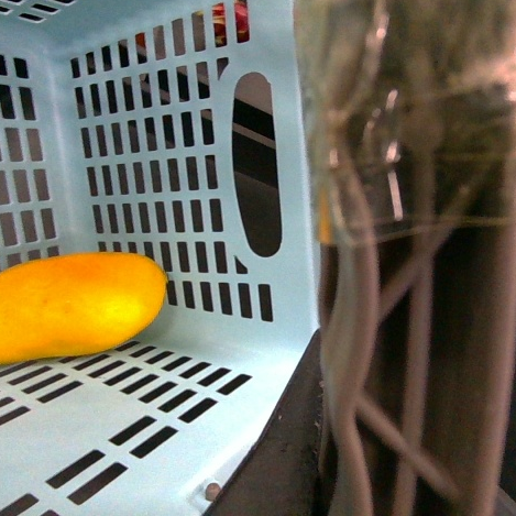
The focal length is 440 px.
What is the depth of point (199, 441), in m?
0.214
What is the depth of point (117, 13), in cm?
27.7
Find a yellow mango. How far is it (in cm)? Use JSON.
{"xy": [57, 307], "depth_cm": 26.2}
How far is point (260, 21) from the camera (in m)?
0.237
